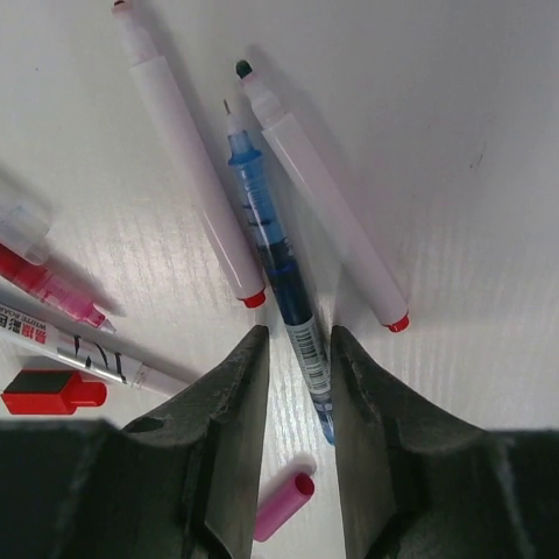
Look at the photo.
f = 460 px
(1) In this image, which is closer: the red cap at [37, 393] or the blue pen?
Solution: The blue pen, by the look of it.
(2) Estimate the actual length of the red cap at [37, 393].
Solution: I'd say 3 cm.
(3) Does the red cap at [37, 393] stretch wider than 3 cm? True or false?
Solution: False.
